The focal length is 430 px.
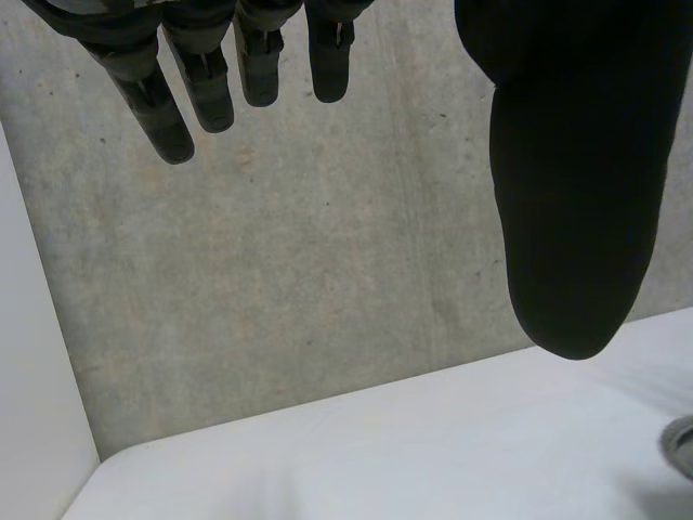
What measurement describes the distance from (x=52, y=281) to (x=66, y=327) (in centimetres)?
7.4

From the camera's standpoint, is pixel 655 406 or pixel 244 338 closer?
pixel 655 406

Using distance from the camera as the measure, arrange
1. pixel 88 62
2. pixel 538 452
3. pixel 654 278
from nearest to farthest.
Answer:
pixel 538 452 → pixel 88 62 → pixel 654 278

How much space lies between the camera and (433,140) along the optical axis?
2.281ft

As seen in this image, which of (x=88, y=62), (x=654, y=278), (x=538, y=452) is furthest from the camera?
(x=654, y=278)

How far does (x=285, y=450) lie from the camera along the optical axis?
0.585 metres

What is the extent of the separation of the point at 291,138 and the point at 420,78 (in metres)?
0.229

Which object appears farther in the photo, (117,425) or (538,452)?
(117,425)

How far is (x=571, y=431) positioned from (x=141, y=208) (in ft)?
2.182

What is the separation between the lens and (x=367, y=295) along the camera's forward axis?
71.0 centimetres

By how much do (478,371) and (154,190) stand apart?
59.2 centimetres

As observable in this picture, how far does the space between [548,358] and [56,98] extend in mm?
862

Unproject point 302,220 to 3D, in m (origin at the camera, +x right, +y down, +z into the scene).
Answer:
(-0.071, -0.069, 0.678)

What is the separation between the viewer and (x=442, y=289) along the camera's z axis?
730 millimetres

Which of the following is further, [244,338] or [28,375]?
[244,338]

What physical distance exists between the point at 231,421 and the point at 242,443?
81mm

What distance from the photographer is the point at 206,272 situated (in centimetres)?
66.5

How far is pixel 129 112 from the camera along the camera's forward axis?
62.2 centimetres

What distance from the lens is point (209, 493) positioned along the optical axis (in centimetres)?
51.7

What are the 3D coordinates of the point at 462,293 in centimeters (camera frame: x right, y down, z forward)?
(20.0, 5.1, 73.7)

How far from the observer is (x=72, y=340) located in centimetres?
64.5

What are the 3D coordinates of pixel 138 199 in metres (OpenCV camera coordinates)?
(-0.316, -0.096, 0.638)

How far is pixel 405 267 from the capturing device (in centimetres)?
71.5
